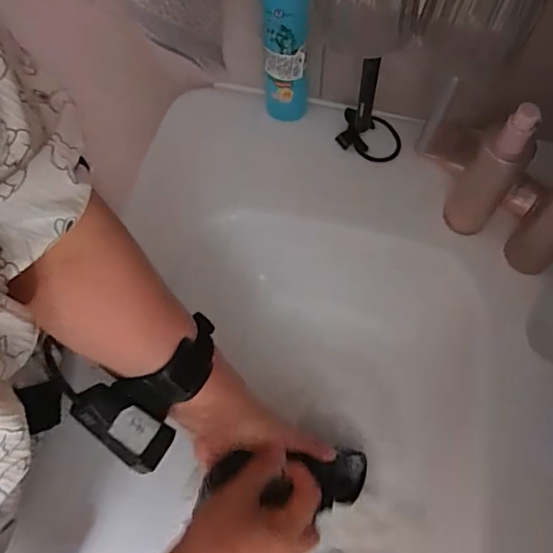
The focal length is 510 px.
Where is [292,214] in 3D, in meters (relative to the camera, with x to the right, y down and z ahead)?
(0.018, -0.066, 0.509)

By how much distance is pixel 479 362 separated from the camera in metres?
0.486

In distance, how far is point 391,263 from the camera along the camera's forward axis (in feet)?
1.646

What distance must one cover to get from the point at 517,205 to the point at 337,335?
0.223 metres

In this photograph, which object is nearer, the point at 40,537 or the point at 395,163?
the point at 40,537

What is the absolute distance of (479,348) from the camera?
1.593 feet

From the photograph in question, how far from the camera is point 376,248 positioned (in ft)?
1.650

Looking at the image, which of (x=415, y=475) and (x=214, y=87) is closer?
(x=415, y=475)

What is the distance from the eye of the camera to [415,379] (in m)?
0.513

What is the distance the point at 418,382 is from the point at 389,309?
0.077m

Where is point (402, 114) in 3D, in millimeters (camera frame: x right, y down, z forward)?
(142, -183, 537)

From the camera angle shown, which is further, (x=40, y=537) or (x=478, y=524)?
(x=478, y=524)

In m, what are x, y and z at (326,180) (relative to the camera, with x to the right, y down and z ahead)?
(0.054, -0.103, 0.517)

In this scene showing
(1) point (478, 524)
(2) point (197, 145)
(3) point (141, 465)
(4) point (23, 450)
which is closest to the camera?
(4) point (23, 450)

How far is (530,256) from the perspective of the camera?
447mm

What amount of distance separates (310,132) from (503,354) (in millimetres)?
298

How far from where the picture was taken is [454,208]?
463 millimetres

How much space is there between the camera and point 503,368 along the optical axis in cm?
47.7

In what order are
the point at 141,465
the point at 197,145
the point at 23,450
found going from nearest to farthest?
the point at 23,450, the point at 141,465, the point at 197,145

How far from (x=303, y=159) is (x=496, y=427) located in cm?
31.9

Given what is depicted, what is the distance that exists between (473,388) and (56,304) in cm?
37.2

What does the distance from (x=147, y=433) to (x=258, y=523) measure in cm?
10.0

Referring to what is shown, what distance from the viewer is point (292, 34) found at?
0.437m
